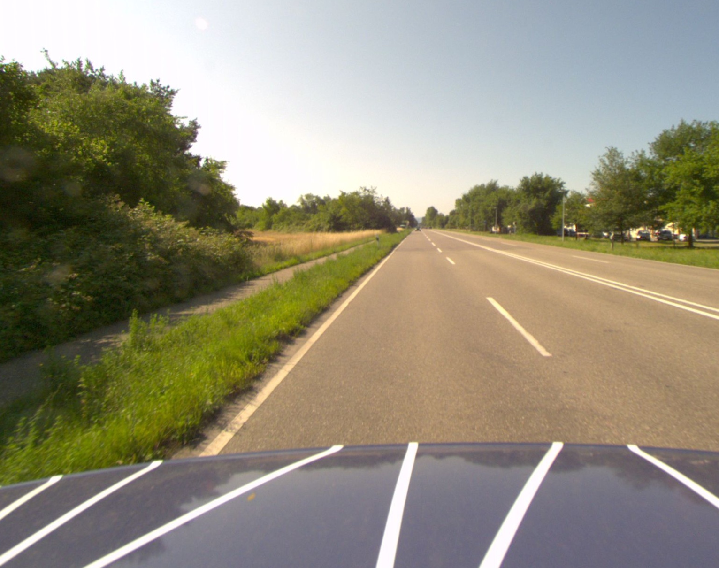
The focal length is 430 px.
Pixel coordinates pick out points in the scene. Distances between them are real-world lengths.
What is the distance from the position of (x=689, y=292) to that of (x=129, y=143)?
2414cm

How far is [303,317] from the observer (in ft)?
24.3

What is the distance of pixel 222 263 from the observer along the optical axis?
13.5 metres

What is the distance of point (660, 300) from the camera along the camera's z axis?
856 cm

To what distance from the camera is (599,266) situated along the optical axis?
53.9 feet

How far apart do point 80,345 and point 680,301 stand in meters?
11.2

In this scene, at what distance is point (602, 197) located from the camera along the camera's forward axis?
3953 cm

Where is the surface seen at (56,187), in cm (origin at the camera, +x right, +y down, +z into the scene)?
(-755, -255, 1177)

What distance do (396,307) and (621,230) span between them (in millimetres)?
38798

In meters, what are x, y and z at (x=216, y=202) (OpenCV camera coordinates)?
(-11.88, -7.22, 38.19)

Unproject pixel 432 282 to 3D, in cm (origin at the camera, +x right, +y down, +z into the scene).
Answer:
(228, -7, 1258)

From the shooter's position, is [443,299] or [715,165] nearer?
[443,299]

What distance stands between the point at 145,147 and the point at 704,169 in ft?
111

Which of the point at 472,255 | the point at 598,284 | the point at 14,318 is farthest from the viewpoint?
the point at 472,255

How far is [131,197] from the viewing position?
19334mm

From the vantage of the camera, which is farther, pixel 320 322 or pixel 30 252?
pixel 30 252

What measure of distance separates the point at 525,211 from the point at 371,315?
65.1 m

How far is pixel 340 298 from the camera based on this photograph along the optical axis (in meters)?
9.92

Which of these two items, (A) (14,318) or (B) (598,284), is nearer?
(A) (14,318)

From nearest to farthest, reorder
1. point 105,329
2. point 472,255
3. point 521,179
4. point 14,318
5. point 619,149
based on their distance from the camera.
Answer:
point 14,318
point 105,329
point 472,255
point 619,149
point 521,179

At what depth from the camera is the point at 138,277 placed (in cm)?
974

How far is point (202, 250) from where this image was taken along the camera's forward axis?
12.0m

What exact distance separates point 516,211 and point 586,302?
64.0 metres
